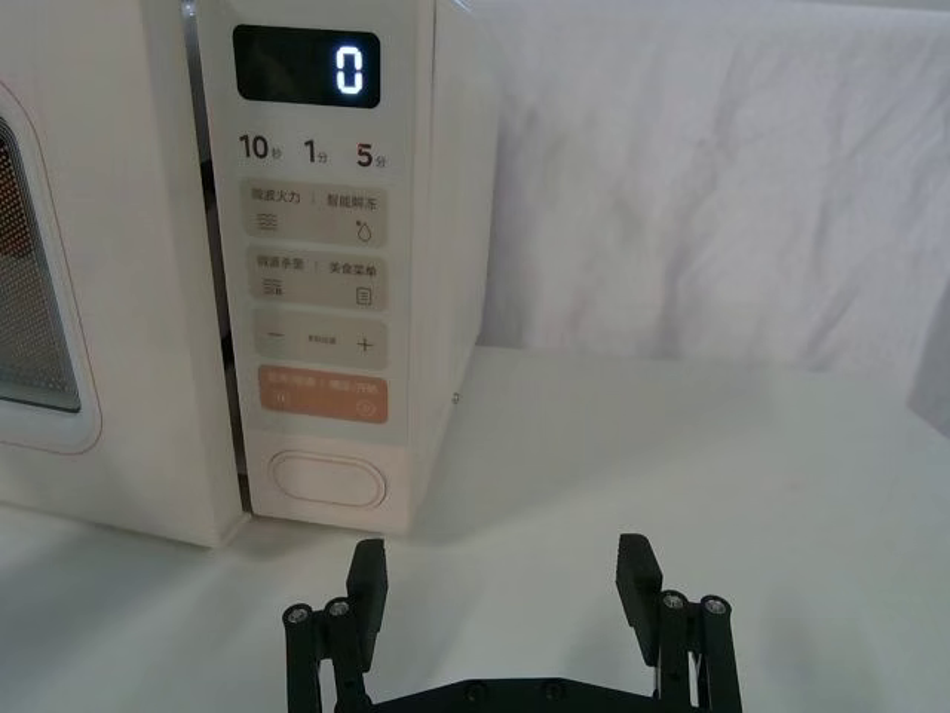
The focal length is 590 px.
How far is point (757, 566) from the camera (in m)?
0.303
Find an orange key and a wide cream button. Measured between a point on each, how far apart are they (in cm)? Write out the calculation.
Orange key: at (324, 392), depth ~ 25.6 cm
Wide cream button: at (328, 479), depth ~ 27.7 cm
Gap in the image plane ~ 4.2 cm
Depth gap = 27.7 - 25.6 = 2.1 cm
Total distance = sqrt(gap in the image plane**2 + depth gap**2) = sqrt(4.2**2 + 2.1**2) = 4.7 cm
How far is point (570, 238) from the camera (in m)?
0.570
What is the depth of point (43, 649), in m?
0.231
